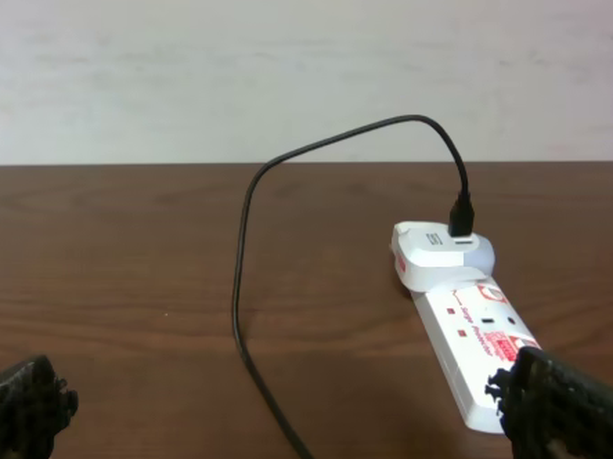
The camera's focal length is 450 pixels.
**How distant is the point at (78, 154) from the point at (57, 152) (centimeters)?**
About 2.8 centimeters, straight-line.

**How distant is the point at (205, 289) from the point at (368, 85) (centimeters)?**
About 34.7 centimeters, straight-line.

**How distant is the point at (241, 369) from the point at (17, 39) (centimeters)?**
About 49.2 centimeters, straight-line.

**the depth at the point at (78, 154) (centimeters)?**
Its depth is about 58.9 centimeters.

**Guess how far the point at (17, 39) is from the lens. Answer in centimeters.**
I'd say 51.3 centimeters.

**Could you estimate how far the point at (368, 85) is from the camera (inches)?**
22.5 inches or so.

